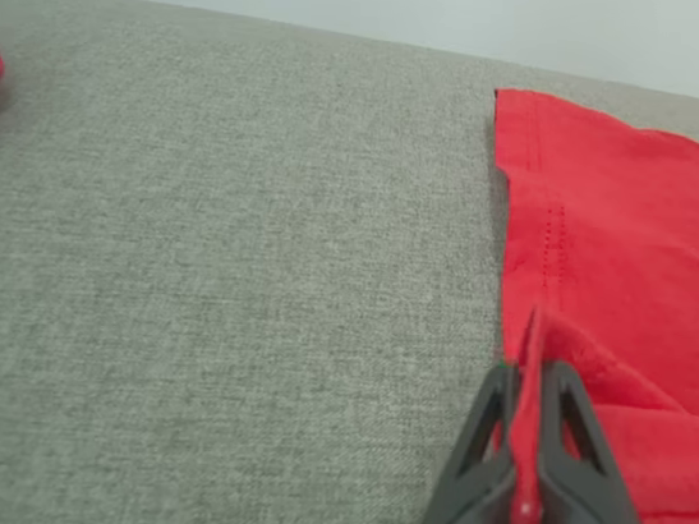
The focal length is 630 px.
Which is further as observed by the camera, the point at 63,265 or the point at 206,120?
the point at 206,120

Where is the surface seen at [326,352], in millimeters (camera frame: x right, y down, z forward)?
(-5, 22, 155)

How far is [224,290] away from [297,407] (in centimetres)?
4.1

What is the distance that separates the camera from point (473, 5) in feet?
1.64

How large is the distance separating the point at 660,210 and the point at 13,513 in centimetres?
19.6

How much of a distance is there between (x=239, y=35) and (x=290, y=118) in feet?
0.34

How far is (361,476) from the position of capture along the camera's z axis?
0.13m

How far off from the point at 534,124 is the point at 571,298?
0.317ft

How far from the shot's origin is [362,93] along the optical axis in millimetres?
271

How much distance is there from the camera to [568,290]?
163 mm

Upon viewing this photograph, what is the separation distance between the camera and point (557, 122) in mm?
239

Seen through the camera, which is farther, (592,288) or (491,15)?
(491,15)

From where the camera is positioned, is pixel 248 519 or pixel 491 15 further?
pixel 491 15

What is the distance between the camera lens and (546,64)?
519mm

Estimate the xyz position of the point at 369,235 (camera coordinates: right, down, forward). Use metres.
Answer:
(0.006, -0.007, 0.189)

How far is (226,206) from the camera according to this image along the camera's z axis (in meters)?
0.20

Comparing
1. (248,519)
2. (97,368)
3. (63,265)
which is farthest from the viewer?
(63,265)

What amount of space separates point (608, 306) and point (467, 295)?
0.04 meters

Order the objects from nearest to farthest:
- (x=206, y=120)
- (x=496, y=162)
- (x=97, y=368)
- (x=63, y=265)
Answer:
(x=97, y=368), (x=63, y=265), (x=496, y=162), (x=206, y=120)

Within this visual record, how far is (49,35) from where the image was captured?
0.978ft

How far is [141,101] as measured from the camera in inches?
9.84

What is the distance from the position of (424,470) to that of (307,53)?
231mm

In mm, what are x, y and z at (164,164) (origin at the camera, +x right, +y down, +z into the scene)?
(-55, -29, 215)
